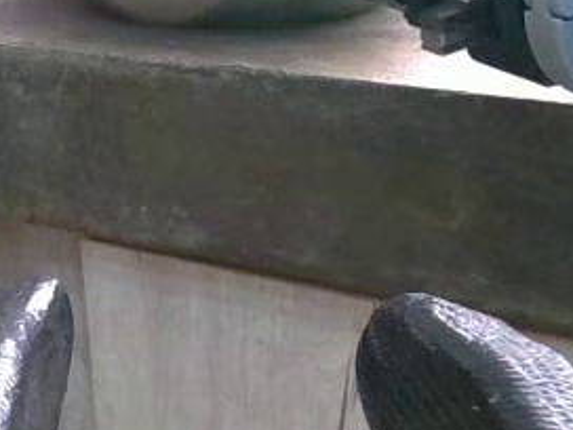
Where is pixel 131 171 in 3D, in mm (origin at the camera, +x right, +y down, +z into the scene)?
(-60, -17, 324)

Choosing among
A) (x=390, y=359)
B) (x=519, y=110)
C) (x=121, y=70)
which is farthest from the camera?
(x=121, y=70)

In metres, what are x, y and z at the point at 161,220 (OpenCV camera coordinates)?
(-0.049, 0.002, 0.331)

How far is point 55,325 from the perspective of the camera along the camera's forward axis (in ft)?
0.300

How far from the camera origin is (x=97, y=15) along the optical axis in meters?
0.354

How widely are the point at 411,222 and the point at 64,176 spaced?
0.137 meters

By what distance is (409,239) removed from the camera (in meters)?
0.301

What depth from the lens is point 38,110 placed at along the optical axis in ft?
1.063

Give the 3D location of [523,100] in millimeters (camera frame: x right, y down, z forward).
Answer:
(69, -34, 268)

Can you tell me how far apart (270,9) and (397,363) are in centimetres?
24.7

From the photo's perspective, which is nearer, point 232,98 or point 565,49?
point 565,49

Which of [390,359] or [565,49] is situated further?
[565,49]

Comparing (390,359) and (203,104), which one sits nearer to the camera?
(390,359)

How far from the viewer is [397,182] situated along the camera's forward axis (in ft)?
0.959

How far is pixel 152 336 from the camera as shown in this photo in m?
0.386

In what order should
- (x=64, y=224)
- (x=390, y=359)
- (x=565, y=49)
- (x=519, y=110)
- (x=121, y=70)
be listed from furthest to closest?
(x=64, y=224) → (x=121, y=70) → (x=519, y=110) → (x=565, y=49) → (x=390, y=359)

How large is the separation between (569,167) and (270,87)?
0.096 metres

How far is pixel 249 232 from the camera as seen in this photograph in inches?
12.63

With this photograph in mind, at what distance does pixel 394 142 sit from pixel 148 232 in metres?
0.107

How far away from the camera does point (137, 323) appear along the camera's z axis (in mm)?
385

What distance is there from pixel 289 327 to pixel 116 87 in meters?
0.122

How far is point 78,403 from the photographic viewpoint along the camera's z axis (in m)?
0.425

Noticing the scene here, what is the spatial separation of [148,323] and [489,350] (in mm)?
312
